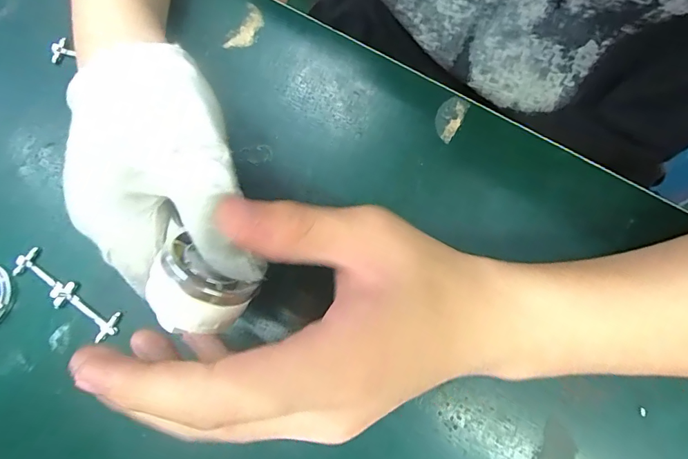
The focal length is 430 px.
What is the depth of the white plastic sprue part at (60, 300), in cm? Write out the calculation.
Endpoints: (19, 255), (116, 334)
Actual size ≈ 7.1 cm
Size in pixels = √((116 - 19)² + (334 - 255)²) = 125 px
Distance from the camera = focal length × actual size / size in pixels = 430 × 7.1 / 125 = 24.4 cm
